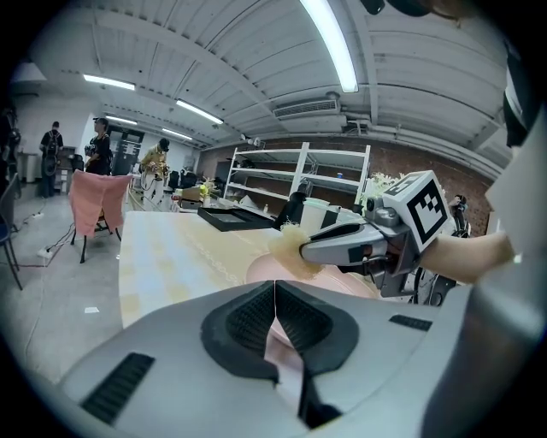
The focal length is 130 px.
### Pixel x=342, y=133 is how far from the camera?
208.1 centimeters

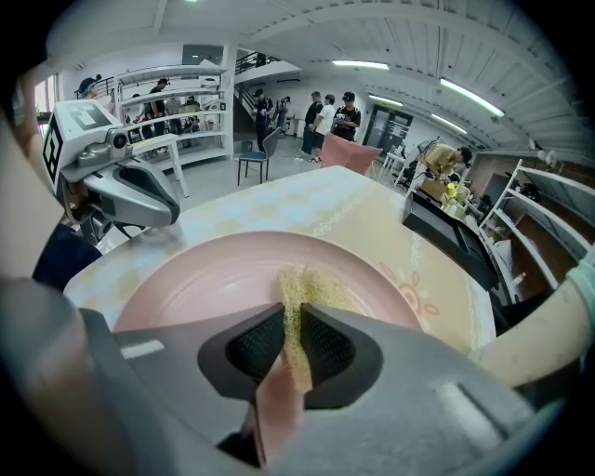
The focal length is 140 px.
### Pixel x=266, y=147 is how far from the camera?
148.0 centimeters

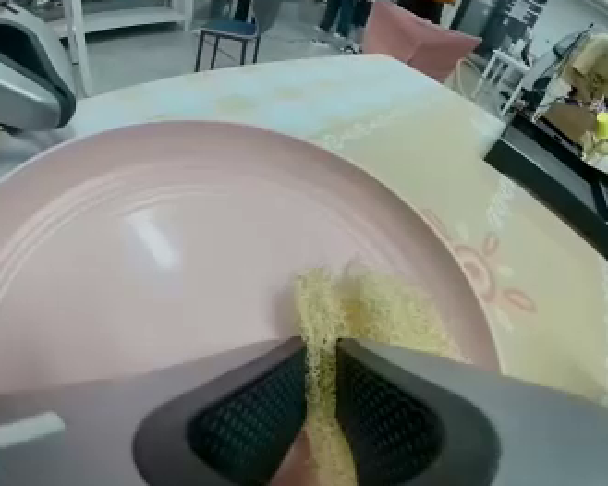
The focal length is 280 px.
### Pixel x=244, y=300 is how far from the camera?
13.5 centimeters

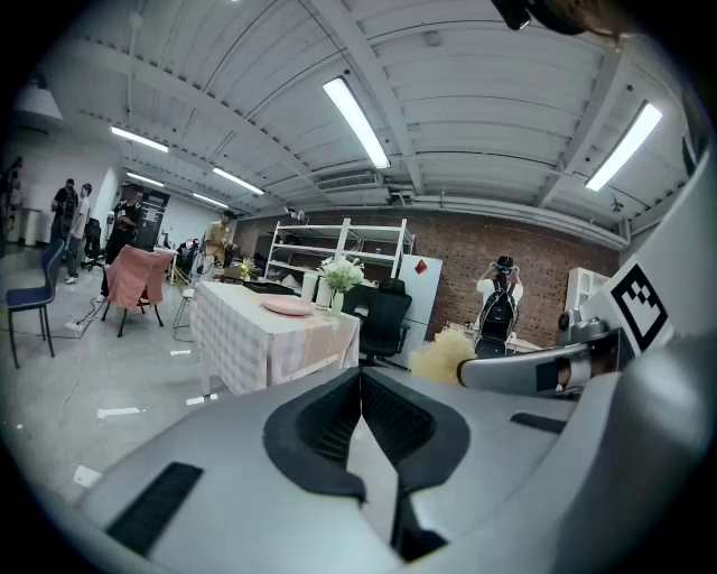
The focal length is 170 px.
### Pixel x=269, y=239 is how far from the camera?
419.7 centimeters

